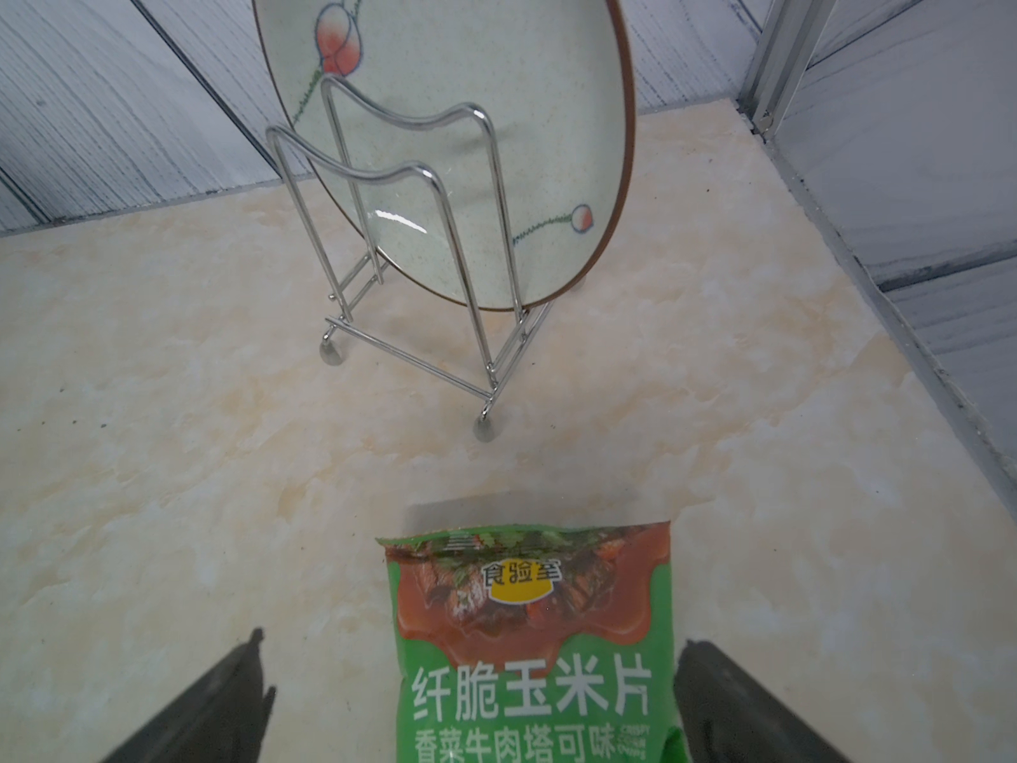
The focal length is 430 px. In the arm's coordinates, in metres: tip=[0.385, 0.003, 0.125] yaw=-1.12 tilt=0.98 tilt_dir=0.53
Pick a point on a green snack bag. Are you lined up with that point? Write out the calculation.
Green snack bag: pixel (534, 660)
Spot straight below the gripper: (499, 656)
Offset right in the image ≈ 0.013 m
Offset up in the image ≈ -0.001 m
Image right, in the arm's axes = (cos(yaw), sin(yaw)) = (cos(-1.12), sin(-1.12)) = (0.436, -0.900)
Image up, in the arm's axes = (-sin(yaw), cos(yaw)) = (0.900, 0.436)
Move = offset right · image right + offset up · image up = 0.013 · (0.436, -0.900) + (-0.001) · (0.900, 0.436) = (0.005, -0.012) m
New position = tip + move = (0.385, 0.003) + (0.005, -0.012) = (0.390, -0.009) m
Distance to move = √(0.005² + (-0.012)²) = 0.013 m
Lined up (within 0.02 m)? 0.013 < 0.02, so yes
